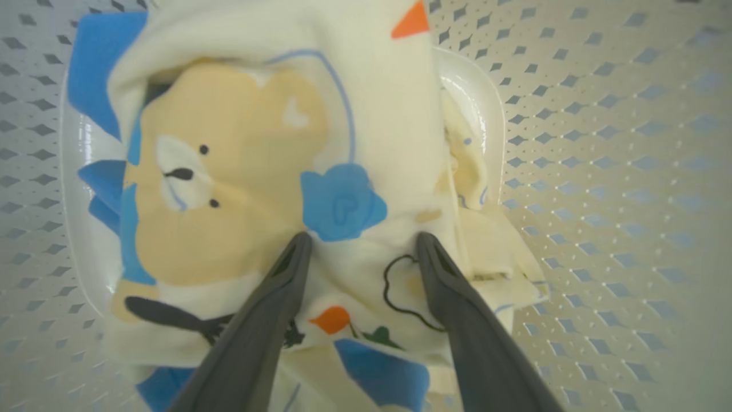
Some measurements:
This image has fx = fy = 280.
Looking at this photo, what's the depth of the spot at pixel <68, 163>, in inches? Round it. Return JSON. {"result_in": 5}
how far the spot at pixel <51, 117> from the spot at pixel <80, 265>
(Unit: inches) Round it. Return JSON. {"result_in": 3}
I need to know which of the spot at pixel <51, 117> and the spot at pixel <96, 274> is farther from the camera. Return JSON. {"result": "spot at pixel <96, 274>"}
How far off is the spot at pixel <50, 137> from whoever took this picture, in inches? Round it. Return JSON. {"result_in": 5}
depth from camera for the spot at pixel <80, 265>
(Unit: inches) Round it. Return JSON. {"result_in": 6}
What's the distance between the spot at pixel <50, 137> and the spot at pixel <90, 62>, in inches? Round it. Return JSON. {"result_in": 2}
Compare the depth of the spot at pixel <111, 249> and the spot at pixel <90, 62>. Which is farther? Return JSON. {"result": "spot at pixel <111, 249>"}
